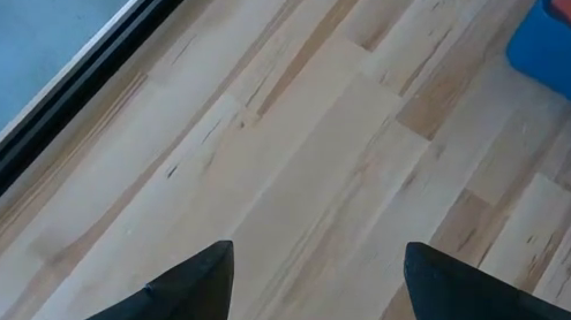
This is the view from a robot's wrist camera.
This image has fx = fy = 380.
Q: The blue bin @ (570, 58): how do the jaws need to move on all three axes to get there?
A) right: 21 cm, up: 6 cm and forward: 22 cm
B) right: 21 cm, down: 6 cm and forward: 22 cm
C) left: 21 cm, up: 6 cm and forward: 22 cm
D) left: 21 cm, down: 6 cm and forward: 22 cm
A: A
